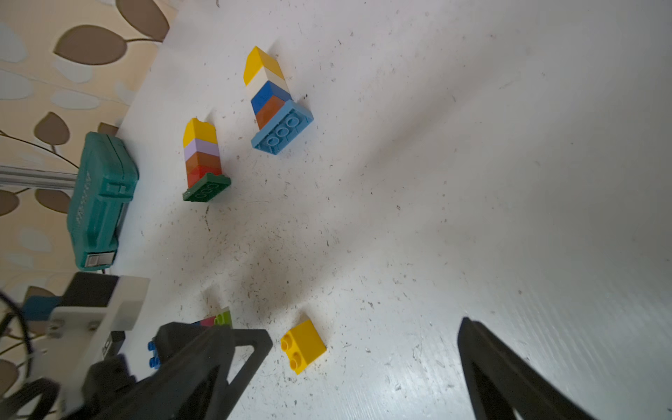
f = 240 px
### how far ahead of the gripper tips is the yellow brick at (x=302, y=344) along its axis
About 74 mm

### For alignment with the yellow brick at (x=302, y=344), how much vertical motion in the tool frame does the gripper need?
Down: 112 mm

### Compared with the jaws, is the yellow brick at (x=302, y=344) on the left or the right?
Left

